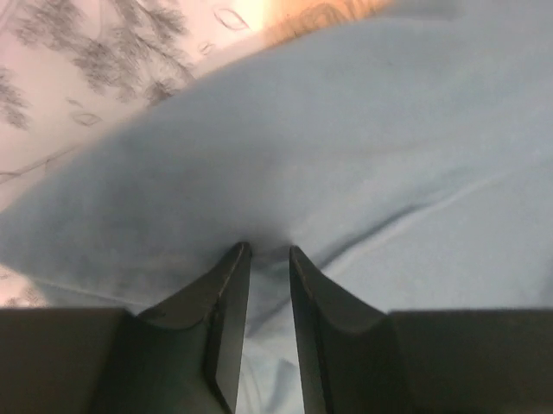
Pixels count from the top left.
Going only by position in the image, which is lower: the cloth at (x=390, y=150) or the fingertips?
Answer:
the fingertips
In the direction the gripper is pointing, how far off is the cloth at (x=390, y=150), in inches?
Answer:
1.0
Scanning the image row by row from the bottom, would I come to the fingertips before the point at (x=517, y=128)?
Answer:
yes
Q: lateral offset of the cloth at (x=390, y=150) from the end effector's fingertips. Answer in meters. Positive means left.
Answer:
-0.051
